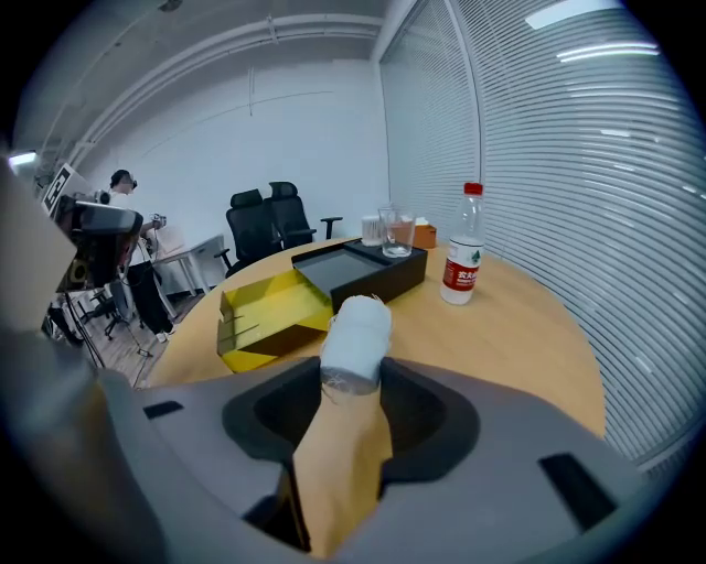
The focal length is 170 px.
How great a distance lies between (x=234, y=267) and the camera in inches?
55.92

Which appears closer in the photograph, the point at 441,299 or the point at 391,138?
the point at 441,299

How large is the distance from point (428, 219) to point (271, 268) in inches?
38.97

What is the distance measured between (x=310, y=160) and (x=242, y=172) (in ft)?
2.447

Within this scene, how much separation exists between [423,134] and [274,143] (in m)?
1.428

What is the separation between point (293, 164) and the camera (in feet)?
4.813

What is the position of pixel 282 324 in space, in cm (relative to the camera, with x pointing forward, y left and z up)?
(28.5, 12.9, -8.6)

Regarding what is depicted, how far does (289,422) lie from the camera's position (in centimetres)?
6.1

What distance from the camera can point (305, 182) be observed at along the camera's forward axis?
1.567m

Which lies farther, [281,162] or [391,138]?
[281,162]

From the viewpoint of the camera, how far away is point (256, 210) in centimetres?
152.9

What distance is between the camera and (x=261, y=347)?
0.201 m

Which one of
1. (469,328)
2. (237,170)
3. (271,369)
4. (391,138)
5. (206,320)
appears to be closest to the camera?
(271,369)

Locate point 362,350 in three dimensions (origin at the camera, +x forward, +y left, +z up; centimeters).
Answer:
(9.5, -0.5, -4.4)

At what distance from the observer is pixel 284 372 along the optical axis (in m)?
0.069

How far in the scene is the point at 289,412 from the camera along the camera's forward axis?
6.1 cm

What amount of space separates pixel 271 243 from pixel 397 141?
1.544 metres

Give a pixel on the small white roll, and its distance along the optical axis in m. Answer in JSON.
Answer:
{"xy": [359, 327], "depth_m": 0.104}
